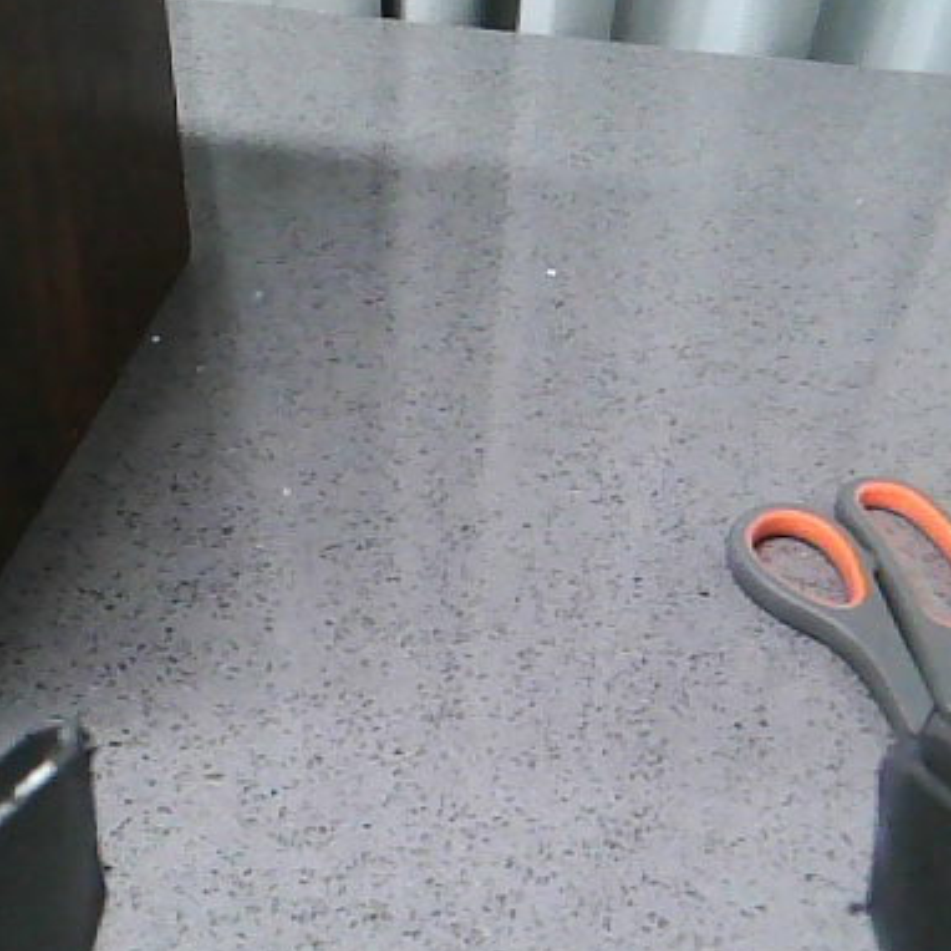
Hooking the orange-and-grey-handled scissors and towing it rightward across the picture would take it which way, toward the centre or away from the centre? Away from the centre
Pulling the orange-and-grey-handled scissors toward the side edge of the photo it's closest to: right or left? Right
